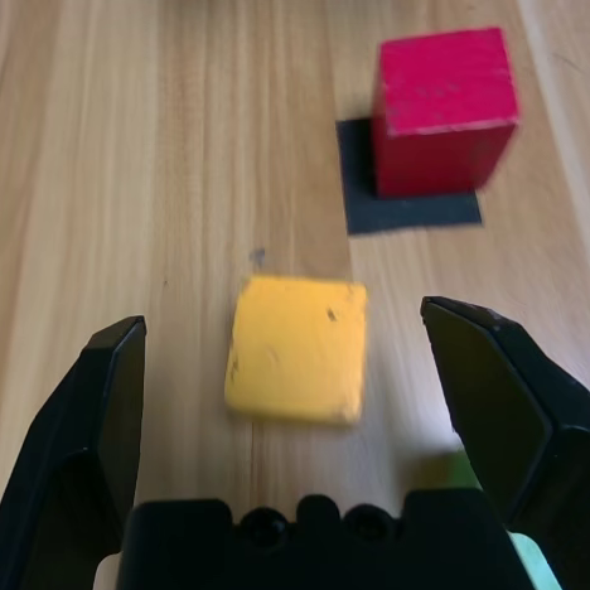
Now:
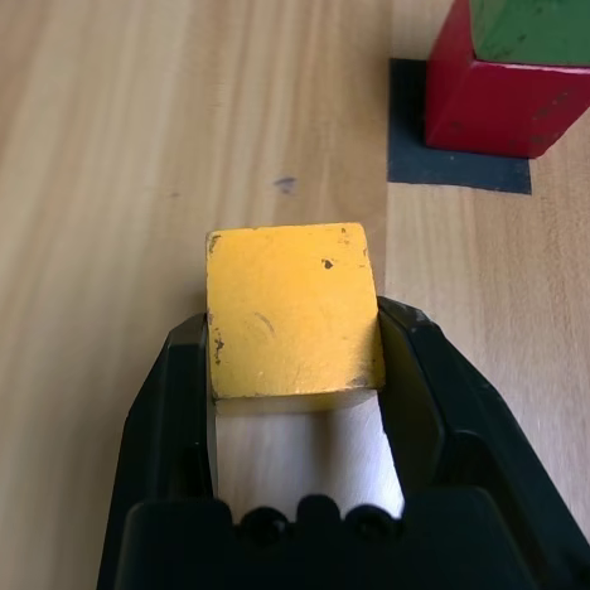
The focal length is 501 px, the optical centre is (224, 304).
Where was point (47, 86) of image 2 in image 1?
[48, 206]
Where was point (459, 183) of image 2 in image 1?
[414, 226]
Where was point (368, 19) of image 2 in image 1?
[312, 89]
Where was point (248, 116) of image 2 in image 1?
[218, 200]
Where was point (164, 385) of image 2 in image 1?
on the gripper
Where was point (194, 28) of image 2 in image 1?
[162, 129]
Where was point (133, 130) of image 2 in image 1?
[123, 231]
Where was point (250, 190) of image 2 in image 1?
[228, 267]
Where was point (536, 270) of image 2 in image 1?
[495, 295]
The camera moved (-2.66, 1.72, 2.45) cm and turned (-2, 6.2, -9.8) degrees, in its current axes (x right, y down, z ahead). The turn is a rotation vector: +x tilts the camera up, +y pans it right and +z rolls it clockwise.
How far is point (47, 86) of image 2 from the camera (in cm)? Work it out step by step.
Match in image 1: (48, 206)
Lens distortion: small
Corrected for the turn = (48, 206) rotated by (2, -6.2, 9.8) degrees = (5, 148)
Disparity in y = 148 - 86 = 62 px
Pixels from centre = 148 - 304 = -156 px
Depth = (focal length · move down - pixels from centre · move ahead) / disparity = (501 · 1.72 - (-156) · 2.45) / 62 = (861.72 - (-382.2)) / 62 = 1243.92 / 62 = 20.1 cm
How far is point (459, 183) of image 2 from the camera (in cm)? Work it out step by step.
Match in image 1: (414, 226)
Lens distortion: small
Corrected for the turn = (414, 226) rotated by (2, -6.2, 9.8) degrees = (367, 239)
Disparity in x = 367 - 459 = -92 px
Pixels from centre = 367 - 224 = 143 px
Depth = (focal length · move right - pixels from centre · move ahead) / disparity = (501 · (-2.66) - 143 · 2.45) / (-92) = (-1332.66 - 350.35) / (-92) = -1683.01 / (-92) = 18.3 cm
